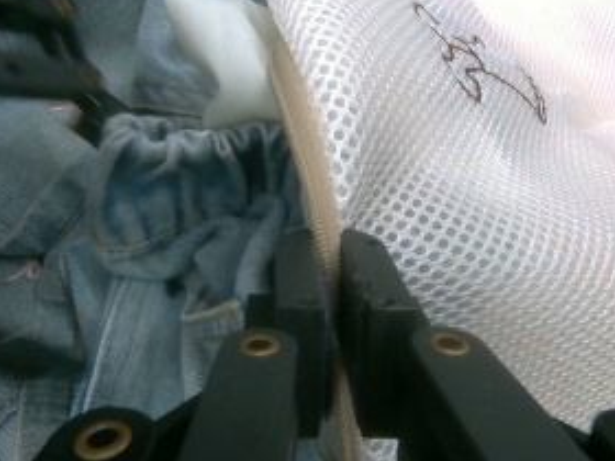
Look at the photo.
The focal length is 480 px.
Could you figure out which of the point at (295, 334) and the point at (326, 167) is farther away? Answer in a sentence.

Of the two, the point at (295, 334) and the point at (326, 167), the farther is the point at (326, 167).

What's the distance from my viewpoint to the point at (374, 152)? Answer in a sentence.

In camera coordinates, the point at (374, 152) has a depth of 124 mm.

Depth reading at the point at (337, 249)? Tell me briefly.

The point at (337, 249) sits 97 mm from the camera.

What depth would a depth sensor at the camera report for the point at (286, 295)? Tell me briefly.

The point at (286, 295) is at a depth of 76 mm.

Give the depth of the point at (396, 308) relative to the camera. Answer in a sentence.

The camera's distance to the point at (396, 308) comes out to 74 mm.

